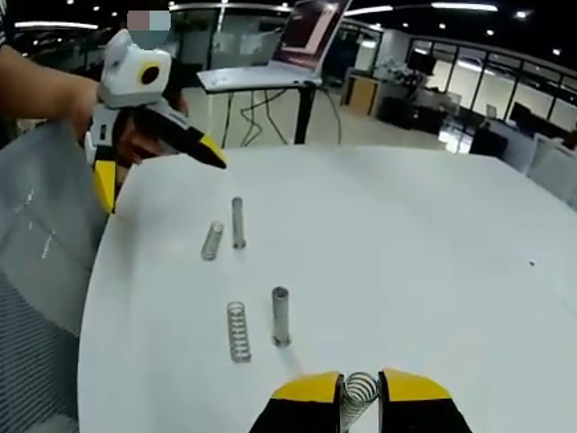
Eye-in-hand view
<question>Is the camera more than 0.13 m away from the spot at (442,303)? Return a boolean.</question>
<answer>True</answer>
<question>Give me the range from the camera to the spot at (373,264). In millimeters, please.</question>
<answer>Approx. 299 mm</answer>
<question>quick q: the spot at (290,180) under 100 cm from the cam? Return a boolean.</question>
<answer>True</answer>
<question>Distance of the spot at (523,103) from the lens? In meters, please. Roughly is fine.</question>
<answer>Approx. 3.44 m</answer>
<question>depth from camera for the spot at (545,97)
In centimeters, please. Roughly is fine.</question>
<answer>Approx. 303 cm</answer>
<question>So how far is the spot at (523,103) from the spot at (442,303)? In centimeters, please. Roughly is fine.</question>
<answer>Approx. 551 cm</answer>
